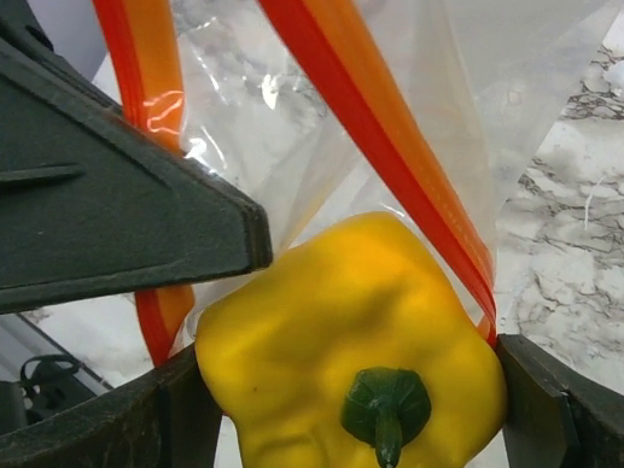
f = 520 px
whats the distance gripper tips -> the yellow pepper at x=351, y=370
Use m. approx 0.036 metres
